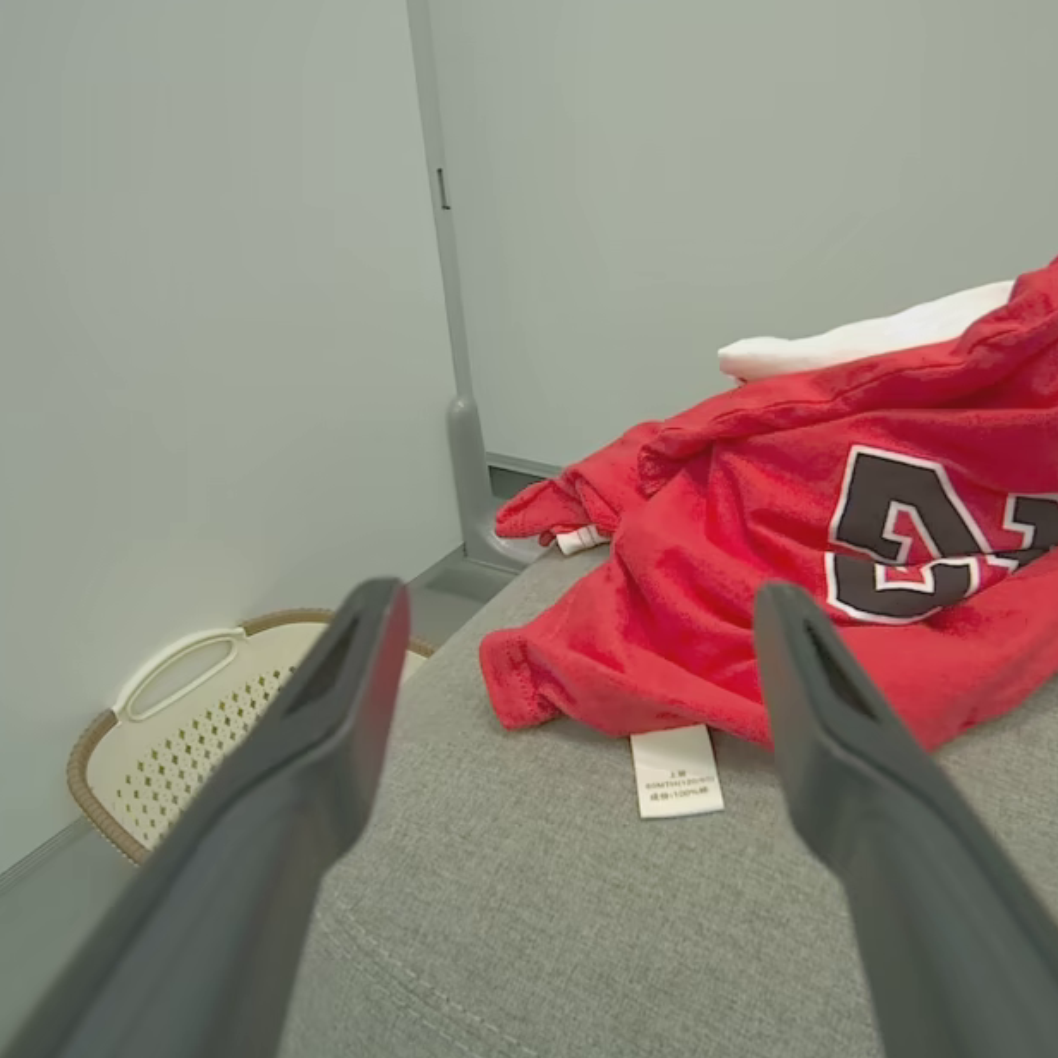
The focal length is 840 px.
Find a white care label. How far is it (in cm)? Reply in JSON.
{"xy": [672, 756], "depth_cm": 27.1}
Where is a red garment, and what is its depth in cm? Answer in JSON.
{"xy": [902, 476], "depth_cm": 28.7}
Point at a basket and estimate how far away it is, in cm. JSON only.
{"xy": [153, 747], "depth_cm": 62.8}
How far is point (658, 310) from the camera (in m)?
0.909
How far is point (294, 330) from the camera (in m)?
0.660
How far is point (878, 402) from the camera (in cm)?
29.3
